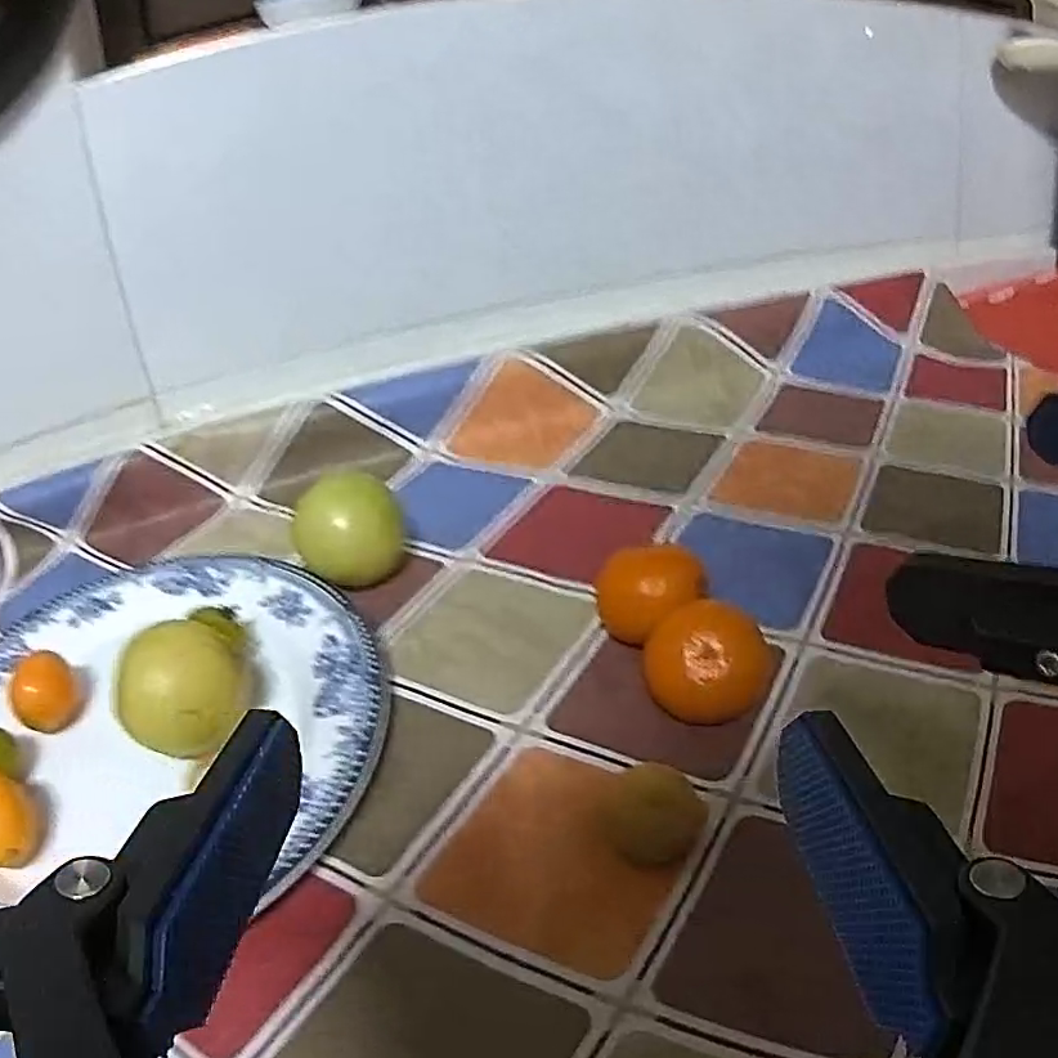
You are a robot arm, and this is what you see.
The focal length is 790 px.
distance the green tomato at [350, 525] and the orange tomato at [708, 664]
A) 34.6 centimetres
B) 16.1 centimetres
B
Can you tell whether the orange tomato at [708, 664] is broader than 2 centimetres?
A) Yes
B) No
A
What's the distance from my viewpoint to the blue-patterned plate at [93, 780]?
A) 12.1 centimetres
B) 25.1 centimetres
B
